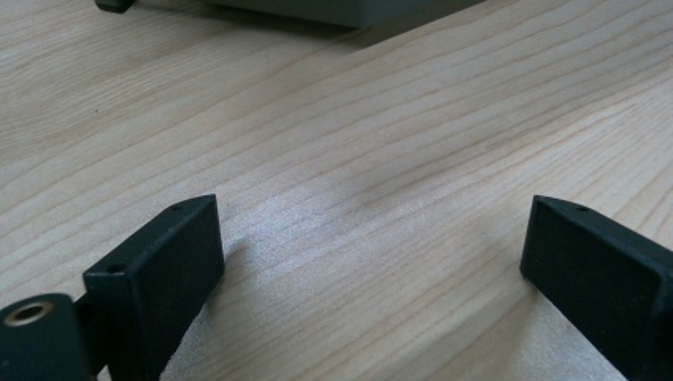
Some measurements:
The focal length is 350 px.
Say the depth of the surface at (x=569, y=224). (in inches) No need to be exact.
About 3 in

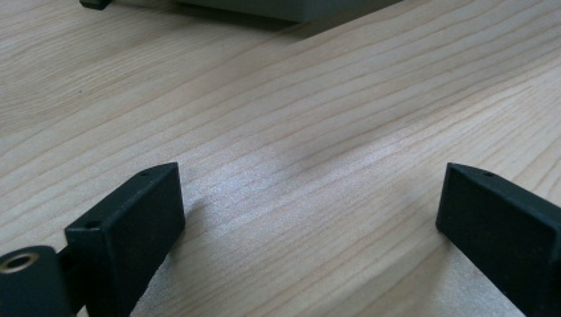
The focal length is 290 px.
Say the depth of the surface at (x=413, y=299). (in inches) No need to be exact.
About 3 in

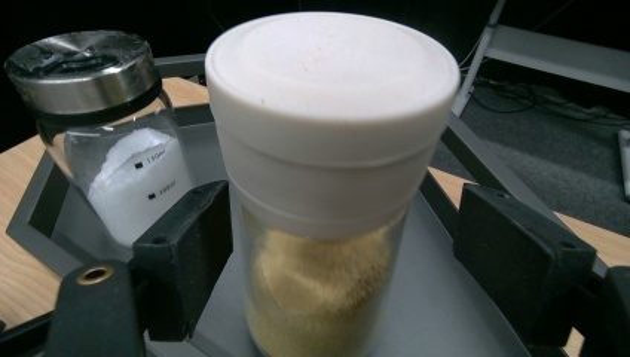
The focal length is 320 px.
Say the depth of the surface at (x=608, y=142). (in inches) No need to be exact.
About 58 in

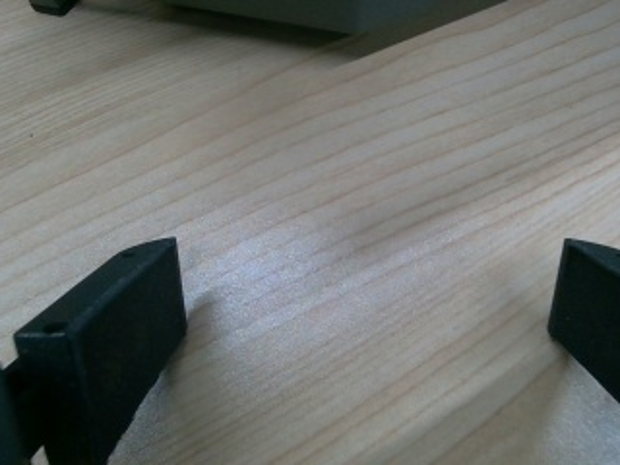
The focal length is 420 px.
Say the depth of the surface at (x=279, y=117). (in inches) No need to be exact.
About 5 in

